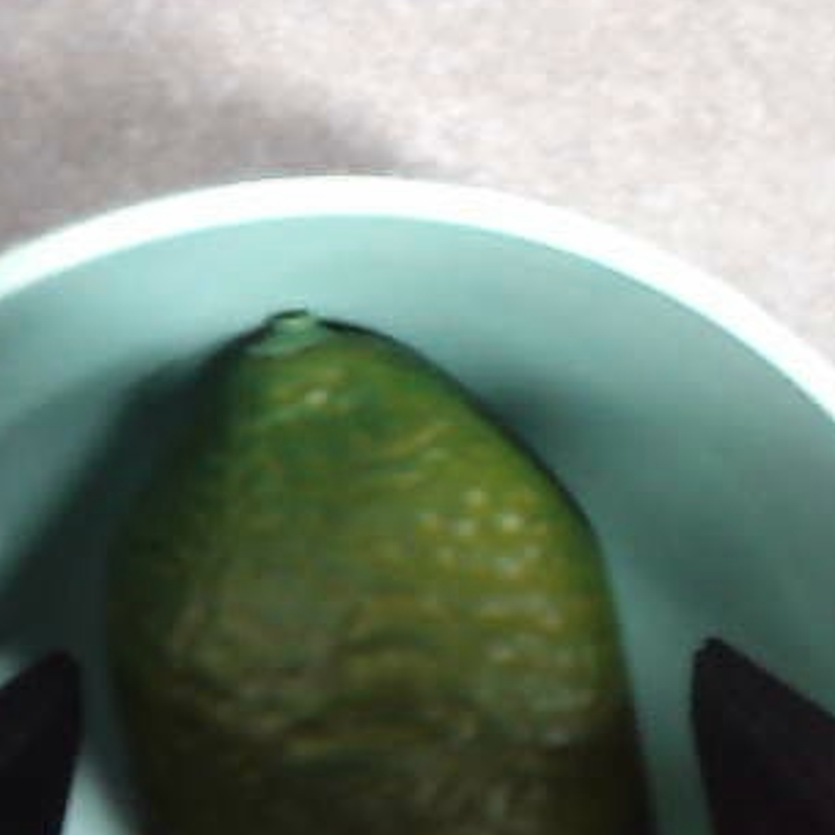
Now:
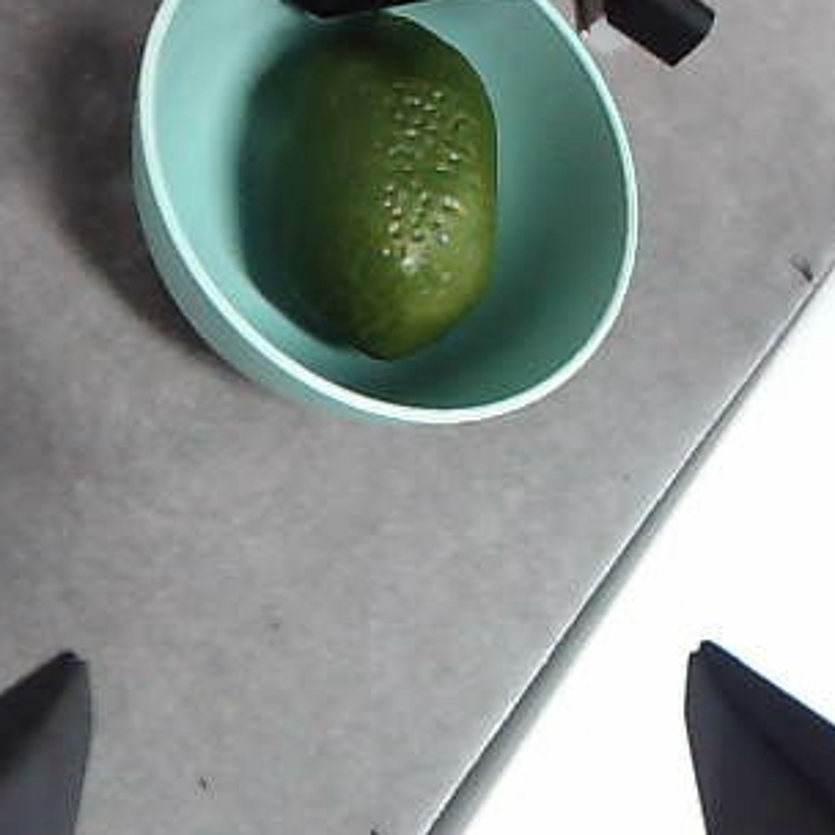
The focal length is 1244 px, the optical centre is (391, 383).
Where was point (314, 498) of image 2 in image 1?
out of view
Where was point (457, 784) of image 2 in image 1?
out of view
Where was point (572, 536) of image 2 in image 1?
out of view
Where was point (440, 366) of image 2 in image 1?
out of view
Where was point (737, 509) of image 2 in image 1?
out of view
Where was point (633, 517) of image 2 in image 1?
out of view
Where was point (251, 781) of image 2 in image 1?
out of view
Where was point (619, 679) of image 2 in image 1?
out of view
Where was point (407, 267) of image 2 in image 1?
out of view
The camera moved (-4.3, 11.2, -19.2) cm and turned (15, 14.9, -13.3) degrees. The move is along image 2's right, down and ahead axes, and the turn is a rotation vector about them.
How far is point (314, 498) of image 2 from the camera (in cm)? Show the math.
In image 1: out of view, so can't triangulate
Depth by eye ≈ 30.6 cm
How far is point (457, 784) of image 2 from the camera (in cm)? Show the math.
In image 1: out of view, so can't triangulate
Depth by eye ≈ 30.3 cm
